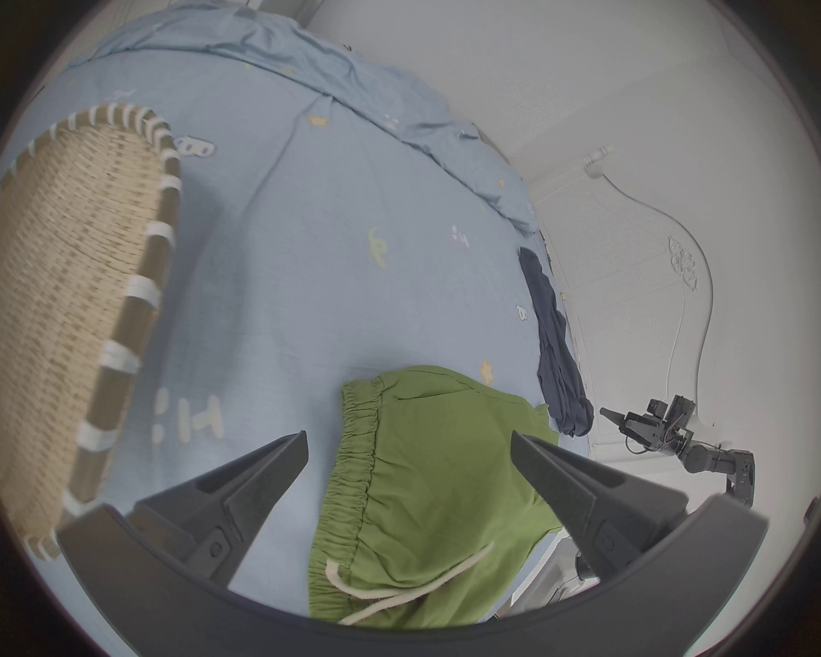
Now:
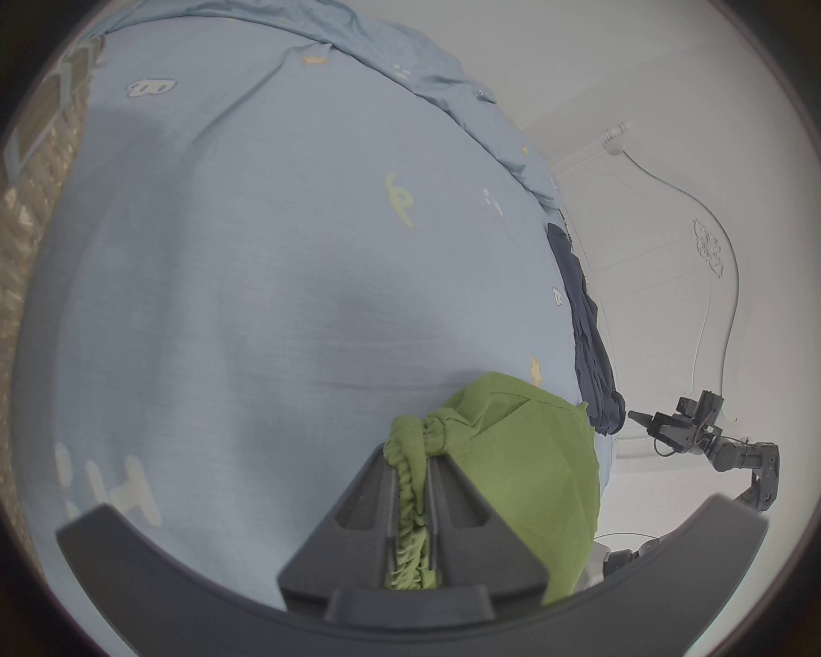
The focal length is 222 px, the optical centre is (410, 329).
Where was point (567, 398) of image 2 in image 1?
[526, 397]
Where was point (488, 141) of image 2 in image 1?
[466, 177]
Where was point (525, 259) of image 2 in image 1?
[486, 283]
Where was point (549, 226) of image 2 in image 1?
[522, 250]
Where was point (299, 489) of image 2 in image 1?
[308, 420]
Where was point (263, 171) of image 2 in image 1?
[289, 235]
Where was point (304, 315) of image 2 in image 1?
[317, 324]
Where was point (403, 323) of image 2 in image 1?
[374, 331]
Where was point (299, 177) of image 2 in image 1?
[312, 238]
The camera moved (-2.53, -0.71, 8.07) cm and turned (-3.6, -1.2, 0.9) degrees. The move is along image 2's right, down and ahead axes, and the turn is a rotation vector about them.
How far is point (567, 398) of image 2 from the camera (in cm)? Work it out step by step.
Same point in image 1: (526, 397)
Lens distortion: too large to triangulate
Depth by eye ≈ 29.9 cm
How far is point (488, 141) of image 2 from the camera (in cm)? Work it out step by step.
Same point in image 1: (466, 177)
Lens distortion: too large to triangulate
Depth by eye ≈ 37.9 cm
